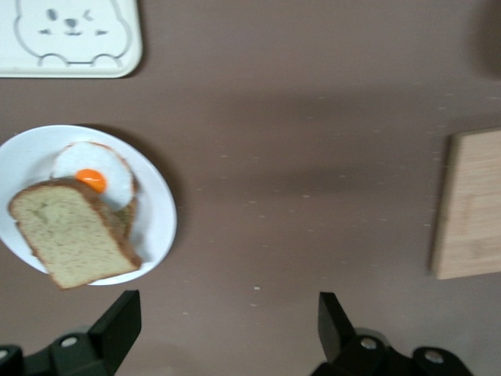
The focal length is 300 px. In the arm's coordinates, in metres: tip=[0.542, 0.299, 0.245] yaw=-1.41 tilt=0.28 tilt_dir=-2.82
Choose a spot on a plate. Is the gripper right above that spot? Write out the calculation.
Plate: pixel (160, 223)
Going straight down, the gripper lands at: (232, 160)
Offset right in the image ~ -0.097 m
Offset up in the image ~ -0.075 m
Image right, in the arm's axes = (cos(yaw), sin(yaw)) = (cos(-1.41), sin(-1.41)) = (0.160, -0.987)
Image up, in the arm's axes = (-sin(yaw), cos(yaw)) = (0.987, 0.160)
Move = offset right * image right + offset up * image up = -0.097 * (0.160, -0.987) + (-0.075) * (0.987, 0.160) = (-0.090, 0.084) m
Goal = tip + move = (0.542, 0.299) + (-0.090, 0.084) = (0.452, 0.383) m
Length of the move = sqrt((-0.090)**2 + 0.084**2) = 0.123 m
Lined up (within 0.02 m)? 0.123 >= 0.02, so no
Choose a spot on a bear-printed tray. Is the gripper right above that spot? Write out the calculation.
Bear-printed tray: pixel (126, 59)
Going straight down, the gripper lands at: (232, 160)
Offset right in the image ~ -0.114 m
Offset up in the image ~ 0.124 m
Image right, in the arm's axes = (cos(yaw), sin(yaw)) = (cos(-1.41), sin(-1.41)) = (0.160, -0.987)
Image up, in the arm's axes = (-sin(yaw), cos(yaw)) = (0.987, 0.160)
Move = offset right * image right + offset up * image up = -0.114 * (0.160, -0.987) + 0.124 * (0.987, 0.160) = (0.104, 0.132) m
Goal = tip + move = (0.542, 0.299) + (0.104, 0.132) = (0.646, 0.431) m
Length of the move = sqrt(0.104**2 + 0.132**2) = 0.168 m
Lined up (within 0.02 m)? 0.168 >= 0.02, so no
